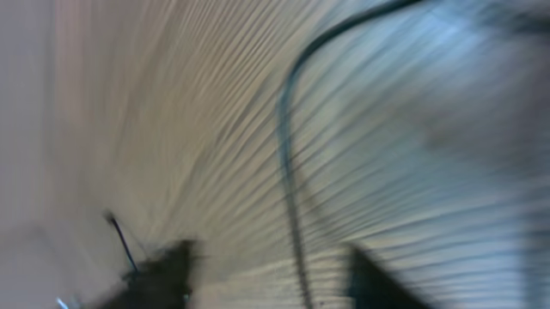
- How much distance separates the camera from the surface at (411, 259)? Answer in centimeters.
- 16.7 centimetres
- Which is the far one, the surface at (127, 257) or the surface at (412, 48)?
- the surface at (127, 257)
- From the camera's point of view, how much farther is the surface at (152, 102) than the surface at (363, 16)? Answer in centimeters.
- 13.4 centimetres
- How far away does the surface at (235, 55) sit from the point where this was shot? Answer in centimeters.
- 18.8 centimetres
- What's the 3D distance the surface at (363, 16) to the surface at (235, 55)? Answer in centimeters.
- 8.8 centimetres
